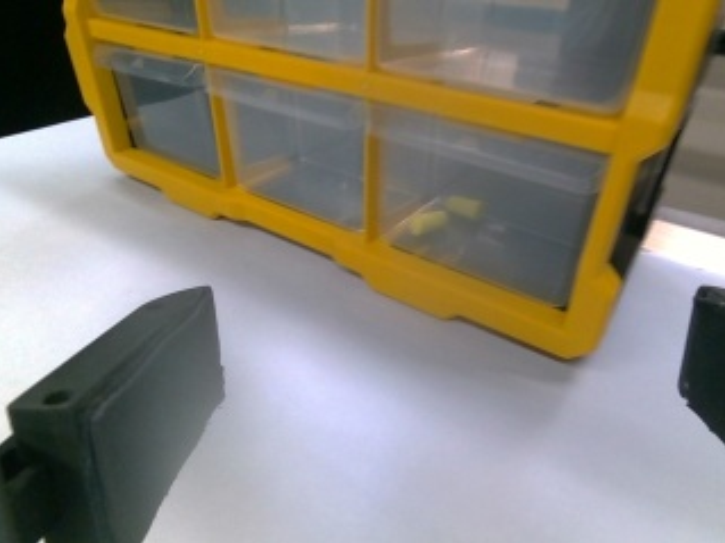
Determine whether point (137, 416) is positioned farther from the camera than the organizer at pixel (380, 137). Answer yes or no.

no

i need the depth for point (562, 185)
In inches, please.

7.6 in

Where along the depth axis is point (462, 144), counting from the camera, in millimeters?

218 mm

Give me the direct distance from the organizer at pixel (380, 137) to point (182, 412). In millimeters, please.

185 mm

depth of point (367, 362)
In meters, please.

0.242 m

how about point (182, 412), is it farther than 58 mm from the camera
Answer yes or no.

yes

